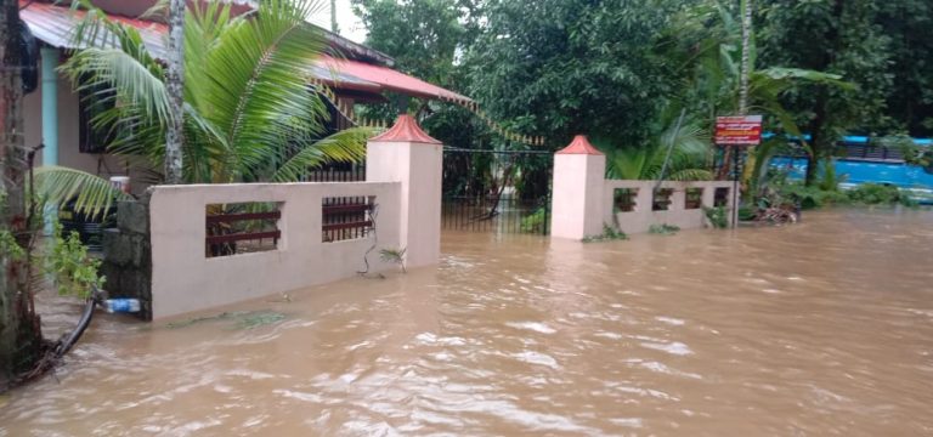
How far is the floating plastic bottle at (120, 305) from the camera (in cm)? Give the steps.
Edge pixels: (103, 305), (141, 305)
Physical span ≈ 30.4 cm
Apparent span = 141 - 103 = 38 px
Focal length ≈ 730 px
Distance = focal length × physical span / apparent span = 730 × 30.4 / 38 = 584.0 cm
